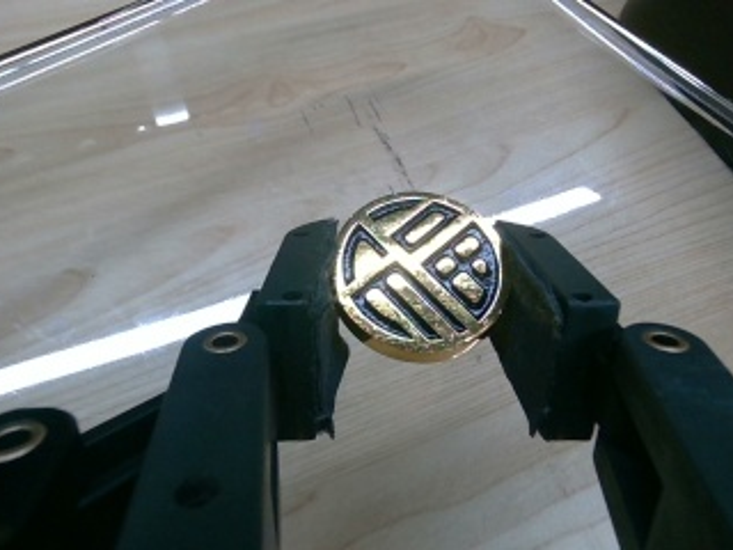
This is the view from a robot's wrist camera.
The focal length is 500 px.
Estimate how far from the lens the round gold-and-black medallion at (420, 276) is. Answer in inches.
3.8 inches
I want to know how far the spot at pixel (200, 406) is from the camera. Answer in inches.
2.4 inches
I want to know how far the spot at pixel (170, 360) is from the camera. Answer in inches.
6.2 inches
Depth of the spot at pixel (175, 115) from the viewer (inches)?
7.9 inches
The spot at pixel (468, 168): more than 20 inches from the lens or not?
no
